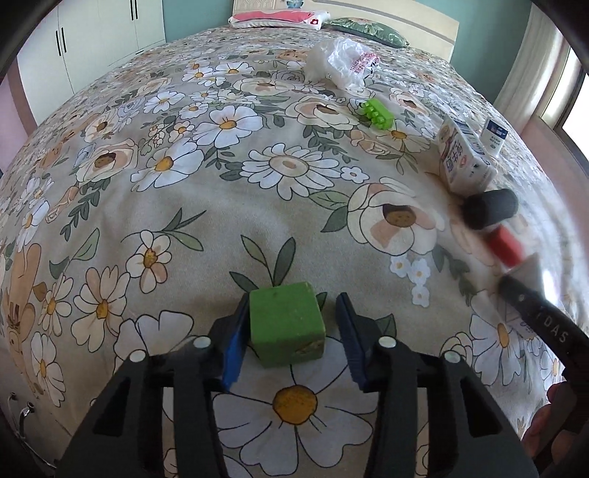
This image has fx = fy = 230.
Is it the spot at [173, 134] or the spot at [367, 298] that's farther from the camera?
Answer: The spot at [173, 134]
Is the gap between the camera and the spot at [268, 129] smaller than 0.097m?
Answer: No
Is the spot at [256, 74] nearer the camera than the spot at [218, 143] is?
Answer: No
